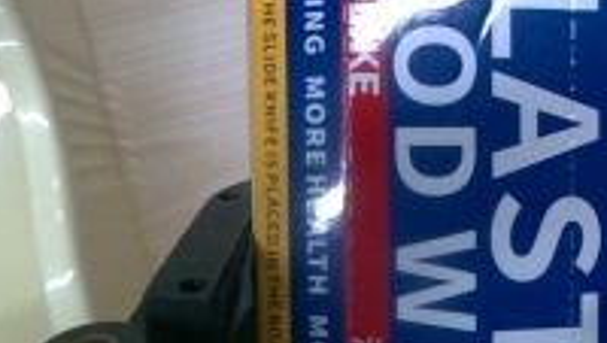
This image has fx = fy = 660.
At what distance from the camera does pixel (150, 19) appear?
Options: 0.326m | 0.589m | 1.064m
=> 0.326m
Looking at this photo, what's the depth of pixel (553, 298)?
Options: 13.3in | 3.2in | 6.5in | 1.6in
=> 3.2in
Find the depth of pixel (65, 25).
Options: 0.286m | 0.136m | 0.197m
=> 0.286m
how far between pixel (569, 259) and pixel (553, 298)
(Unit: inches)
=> 0.2in.
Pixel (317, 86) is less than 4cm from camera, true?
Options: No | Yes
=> No
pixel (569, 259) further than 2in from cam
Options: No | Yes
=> Yes
